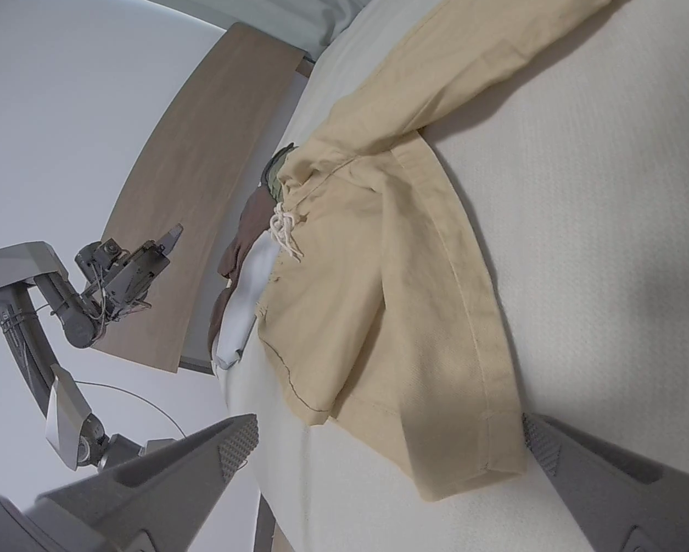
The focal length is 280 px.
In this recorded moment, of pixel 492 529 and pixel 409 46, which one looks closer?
pixel 492 529

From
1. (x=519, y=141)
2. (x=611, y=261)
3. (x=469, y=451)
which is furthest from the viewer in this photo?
(x=519, y=141)

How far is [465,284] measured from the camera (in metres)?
0.12

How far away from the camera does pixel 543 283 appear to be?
8.8cm

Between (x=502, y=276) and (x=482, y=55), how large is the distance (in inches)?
4.80

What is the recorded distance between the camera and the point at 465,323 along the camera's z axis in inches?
4.34

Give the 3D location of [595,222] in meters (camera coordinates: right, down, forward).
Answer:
(0.086, -0.019, 0.074)

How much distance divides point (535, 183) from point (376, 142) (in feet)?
0.43

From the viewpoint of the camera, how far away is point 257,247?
516 millimetres

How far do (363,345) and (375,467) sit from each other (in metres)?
0.07

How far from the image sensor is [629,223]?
0.208 feet

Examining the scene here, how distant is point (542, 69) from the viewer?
0.351 ft

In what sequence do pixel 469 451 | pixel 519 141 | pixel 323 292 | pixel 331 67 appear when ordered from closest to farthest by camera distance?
1. pixel 469 451
2. pixel 519 141
3. pixel 323 292
4. pixel 331 67

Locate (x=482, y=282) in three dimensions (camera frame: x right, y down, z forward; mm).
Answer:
(57, 3, 110)

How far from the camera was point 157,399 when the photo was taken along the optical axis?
2.912ft

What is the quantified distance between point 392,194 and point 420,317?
0.07 meters

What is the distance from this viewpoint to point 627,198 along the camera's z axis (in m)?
0.07

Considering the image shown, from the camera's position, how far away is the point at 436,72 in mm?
145

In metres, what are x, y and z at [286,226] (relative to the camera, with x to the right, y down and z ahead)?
(-0.079, -0.066, 0.387)

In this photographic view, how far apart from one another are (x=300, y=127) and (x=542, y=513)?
34.27 inches

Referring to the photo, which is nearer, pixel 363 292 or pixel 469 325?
pixel 469 325

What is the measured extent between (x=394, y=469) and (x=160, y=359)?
1031 mm

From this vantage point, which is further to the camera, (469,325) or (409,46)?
(409,46)
